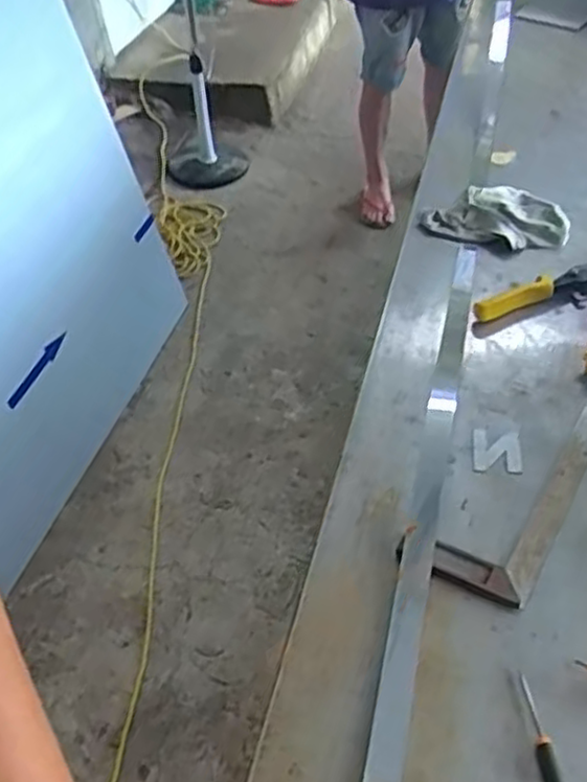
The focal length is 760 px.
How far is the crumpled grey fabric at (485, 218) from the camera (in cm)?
98.9
